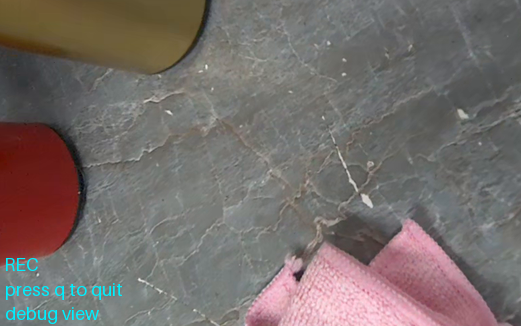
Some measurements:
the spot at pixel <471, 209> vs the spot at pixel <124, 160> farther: The spot at pixel <124, 160>
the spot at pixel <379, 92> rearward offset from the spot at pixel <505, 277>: 2.4 cm
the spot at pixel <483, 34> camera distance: 14.9 cm
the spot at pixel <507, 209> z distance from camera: 14.6 cm
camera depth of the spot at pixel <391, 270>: 16.7 cm
